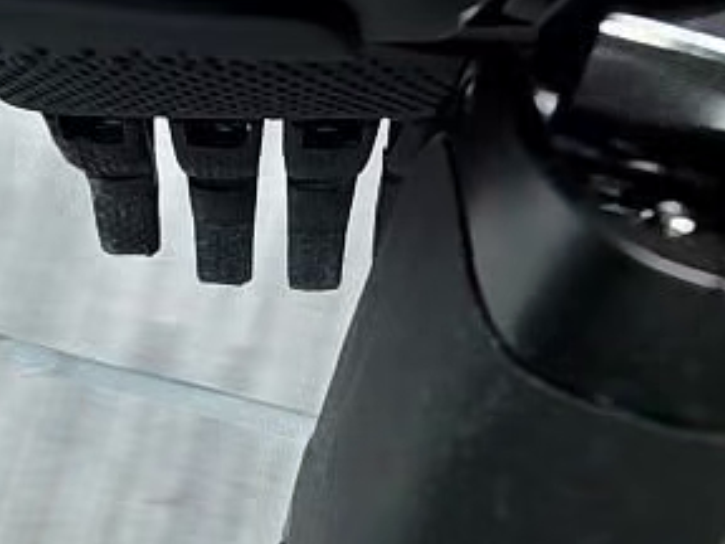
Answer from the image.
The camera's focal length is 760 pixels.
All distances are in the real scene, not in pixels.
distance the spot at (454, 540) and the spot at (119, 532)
about 57 cm
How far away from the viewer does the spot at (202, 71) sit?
about 7 cm
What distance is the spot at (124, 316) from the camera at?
about 61 cm
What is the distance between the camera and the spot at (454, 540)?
about 6 cm
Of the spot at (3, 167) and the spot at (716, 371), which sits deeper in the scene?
the spot at (3, 167)
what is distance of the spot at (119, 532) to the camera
about 57 cm
